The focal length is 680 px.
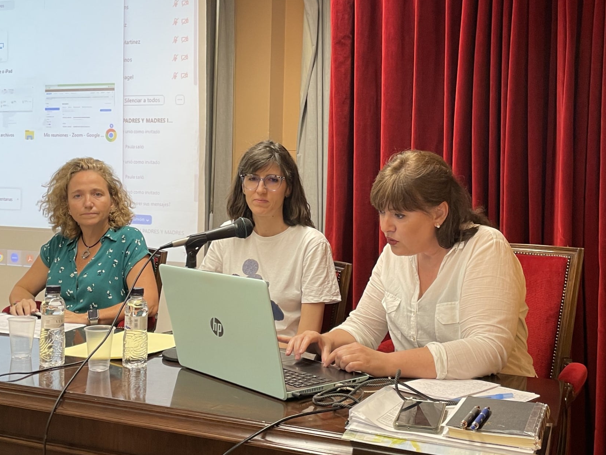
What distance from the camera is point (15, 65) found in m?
3.36

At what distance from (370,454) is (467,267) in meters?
0.70

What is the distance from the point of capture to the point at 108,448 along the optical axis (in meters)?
1.22

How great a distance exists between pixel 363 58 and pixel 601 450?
5.29 feet

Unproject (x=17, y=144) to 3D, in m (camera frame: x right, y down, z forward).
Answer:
(-1.44, -0.42, 3.37)

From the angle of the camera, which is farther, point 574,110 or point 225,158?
point 225,158

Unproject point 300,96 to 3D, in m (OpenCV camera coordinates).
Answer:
(-0.01, -0.69, 3.56)

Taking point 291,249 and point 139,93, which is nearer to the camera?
point 291,249

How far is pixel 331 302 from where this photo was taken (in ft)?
7.12

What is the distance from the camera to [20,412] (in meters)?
1.29

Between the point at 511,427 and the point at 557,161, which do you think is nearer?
the point at 511,427

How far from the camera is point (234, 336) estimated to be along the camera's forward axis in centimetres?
130

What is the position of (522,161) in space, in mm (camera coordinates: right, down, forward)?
(757, -227, 2362)

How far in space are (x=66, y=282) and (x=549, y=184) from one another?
1699 mm

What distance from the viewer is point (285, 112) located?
3649 millimetres

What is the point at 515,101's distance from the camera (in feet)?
7.65

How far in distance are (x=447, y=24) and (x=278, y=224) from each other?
955 millimetres

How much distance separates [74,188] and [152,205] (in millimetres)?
807

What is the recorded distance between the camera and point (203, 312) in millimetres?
1353

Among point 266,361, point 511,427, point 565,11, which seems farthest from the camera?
point 565,11

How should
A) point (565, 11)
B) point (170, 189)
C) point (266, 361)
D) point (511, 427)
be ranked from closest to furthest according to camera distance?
point (511, 427) < point (266, 361) < point (565, 11) < point (170, 189)

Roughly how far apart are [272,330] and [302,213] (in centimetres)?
110

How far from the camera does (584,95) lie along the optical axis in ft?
7.38
